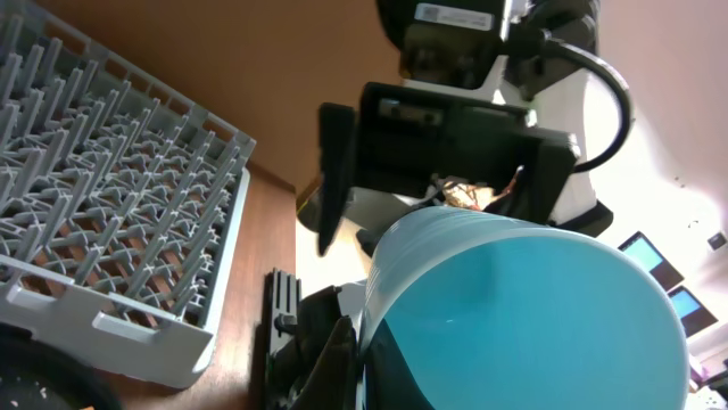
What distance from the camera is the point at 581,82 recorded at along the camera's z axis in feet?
0.948

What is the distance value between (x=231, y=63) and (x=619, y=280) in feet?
2.631

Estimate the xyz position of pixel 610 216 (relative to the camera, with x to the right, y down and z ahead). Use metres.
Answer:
(0.265, 0.012, 0.395)

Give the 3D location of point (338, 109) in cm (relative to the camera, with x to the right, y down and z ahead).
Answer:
(-1.4, -5.2, 20.0)

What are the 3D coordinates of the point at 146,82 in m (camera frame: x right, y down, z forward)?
(-0.414, -0.233, 0.693)

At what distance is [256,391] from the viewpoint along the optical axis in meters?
0.495

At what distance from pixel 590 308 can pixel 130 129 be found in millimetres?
657

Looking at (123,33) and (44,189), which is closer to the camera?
(44,189)

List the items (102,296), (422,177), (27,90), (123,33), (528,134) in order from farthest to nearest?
(123,33)
(27,90)
(102,296)
(422,177)
(528,134)

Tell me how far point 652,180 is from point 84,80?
366.2 centimetres

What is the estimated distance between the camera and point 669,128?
2.679m

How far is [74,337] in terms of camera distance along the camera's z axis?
14.28 inches

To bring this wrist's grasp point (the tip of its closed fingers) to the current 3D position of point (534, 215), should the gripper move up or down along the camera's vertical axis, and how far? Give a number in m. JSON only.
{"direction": "up", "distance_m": 0.029}

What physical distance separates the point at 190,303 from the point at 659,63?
3.033 meters

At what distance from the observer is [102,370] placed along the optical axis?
1.288 ft

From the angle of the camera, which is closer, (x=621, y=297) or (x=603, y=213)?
(x=621, y=297)

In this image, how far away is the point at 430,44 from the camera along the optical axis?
0.577 feet

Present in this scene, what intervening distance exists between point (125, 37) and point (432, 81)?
0.725 meters

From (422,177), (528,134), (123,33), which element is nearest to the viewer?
(528,134)

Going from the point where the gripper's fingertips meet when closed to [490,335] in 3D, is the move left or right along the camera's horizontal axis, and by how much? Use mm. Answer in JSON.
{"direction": "right", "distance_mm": 49}

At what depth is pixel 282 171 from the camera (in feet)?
3.018

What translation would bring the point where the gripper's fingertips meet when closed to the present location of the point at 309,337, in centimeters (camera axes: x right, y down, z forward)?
(-6.6, 12.8, 35.7)

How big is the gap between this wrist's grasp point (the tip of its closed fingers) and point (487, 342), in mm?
66

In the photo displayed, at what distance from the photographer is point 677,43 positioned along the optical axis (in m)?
2.297

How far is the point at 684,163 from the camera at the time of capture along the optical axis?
288.9cm

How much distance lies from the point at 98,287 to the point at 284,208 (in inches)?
18.27
